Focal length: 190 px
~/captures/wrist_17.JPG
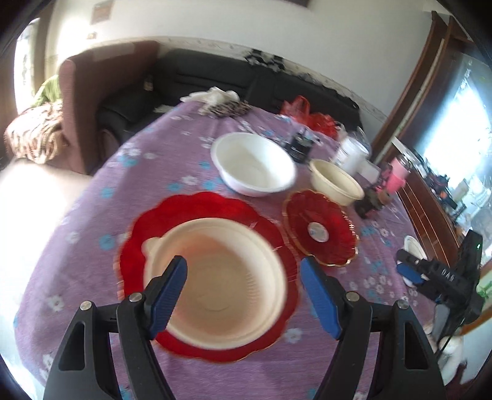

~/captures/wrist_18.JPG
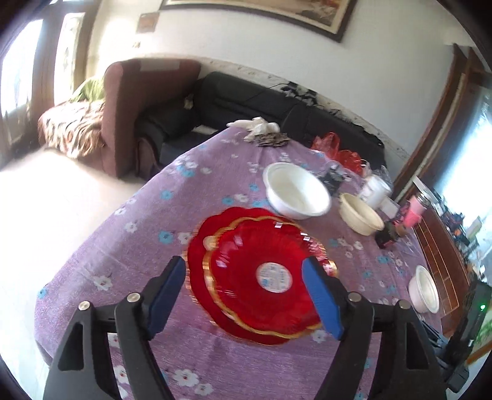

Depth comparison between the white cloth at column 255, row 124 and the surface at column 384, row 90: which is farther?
the surface at column 384, row 90
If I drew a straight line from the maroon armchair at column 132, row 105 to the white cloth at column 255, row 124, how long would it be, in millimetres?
950 millimeters
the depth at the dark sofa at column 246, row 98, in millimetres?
1386 millimeters
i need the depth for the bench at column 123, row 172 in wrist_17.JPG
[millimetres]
272 millimeters
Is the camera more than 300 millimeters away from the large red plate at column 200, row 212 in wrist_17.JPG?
no
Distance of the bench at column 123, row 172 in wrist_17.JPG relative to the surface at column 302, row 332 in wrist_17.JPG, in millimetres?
370 millimeters
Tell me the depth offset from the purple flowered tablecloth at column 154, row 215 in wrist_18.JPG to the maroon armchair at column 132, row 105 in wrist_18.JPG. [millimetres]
701 millimeters
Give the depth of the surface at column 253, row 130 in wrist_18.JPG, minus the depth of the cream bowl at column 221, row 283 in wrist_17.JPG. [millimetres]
418 millimeters
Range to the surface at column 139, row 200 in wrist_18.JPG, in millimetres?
290 millimeters
